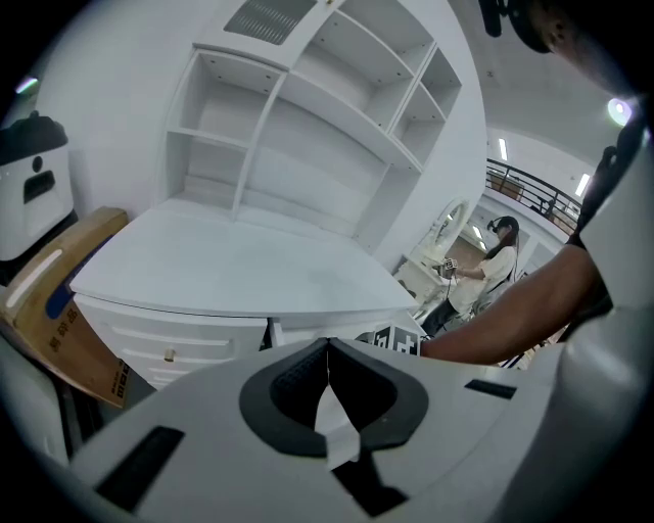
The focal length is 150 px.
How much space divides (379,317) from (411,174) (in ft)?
2.327

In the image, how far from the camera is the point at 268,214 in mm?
677

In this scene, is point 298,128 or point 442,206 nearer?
point 298,128

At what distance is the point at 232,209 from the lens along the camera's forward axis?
447 millimetres

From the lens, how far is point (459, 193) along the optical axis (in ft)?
3.880

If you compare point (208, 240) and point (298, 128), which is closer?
point (208, 240)

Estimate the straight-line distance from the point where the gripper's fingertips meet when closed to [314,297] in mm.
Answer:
244

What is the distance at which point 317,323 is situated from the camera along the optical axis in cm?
42.1

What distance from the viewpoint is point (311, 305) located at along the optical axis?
0.324 metres

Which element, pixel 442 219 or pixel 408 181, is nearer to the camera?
pixel 408 181

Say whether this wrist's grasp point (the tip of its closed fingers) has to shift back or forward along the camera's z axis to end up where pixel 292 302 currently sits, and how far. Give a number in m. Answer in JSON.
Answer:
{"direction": "forward", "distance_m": 0.198}

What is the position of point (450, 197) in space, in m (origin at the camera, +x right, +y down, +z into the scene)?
(1.166, -0.608, 1.158)

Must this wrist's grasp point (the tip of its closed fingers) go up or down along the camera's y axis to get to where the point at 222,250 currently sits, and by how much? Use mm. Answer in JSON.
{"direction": "up", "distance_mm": 81}

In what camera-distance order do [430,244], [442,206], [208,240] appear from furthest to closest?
1. [430,244]
2. [442,206]
3. [208,240]

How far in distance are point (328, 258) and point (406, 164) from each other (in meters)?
0.605

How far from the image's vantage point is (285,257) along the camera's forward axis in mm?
436

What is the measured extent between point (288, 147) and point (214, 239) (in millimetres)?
515

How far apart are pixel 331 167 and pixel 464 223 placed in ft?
6.192

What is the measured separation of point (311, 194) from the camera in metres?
0.744

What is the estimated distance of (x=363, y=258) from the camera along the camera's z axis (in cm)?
74.6

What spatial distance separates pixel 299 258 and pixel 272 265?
0.107m

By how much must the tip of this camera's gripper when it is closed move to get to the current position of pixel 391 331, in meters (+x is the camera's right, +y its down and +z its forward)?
(0.102, 0.062, 0.123)

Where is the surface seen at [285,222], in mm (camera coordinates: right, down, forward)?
(-183, -184, 682)

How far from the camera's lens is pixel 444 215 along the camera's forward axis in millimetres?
1272

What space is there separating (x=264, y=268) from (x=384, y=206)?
72.2 centimetres

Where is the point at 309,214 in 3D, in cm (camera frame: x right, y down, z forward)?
(-8.9, -25.9, 80.3)

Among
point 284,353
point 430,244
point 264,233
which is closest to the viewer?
point 284,353
